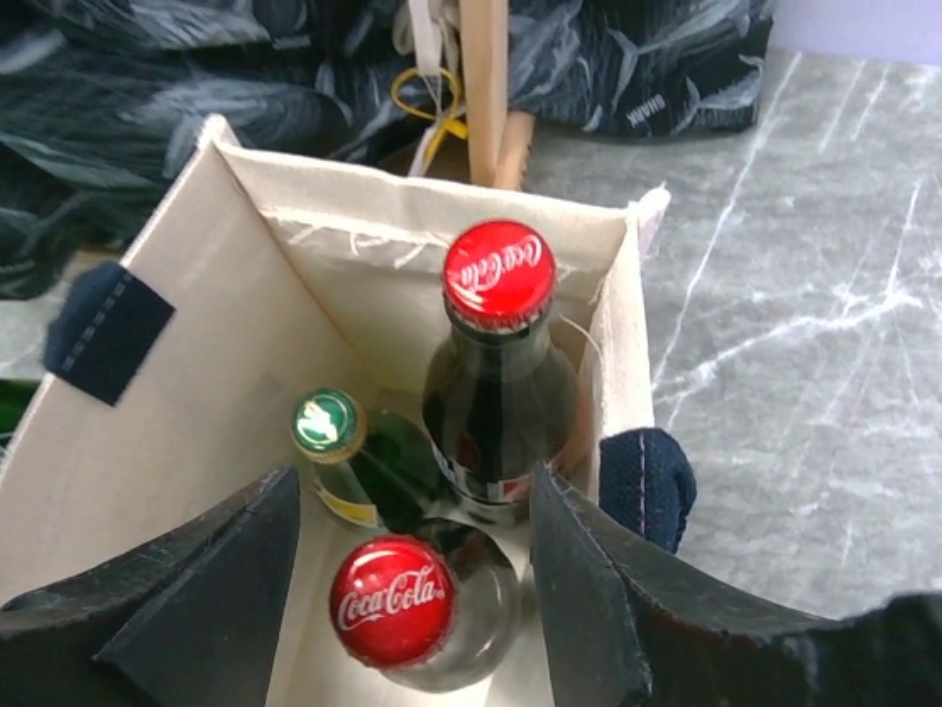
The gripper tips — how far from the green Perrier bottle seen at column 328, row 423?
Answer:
about 4.2 in
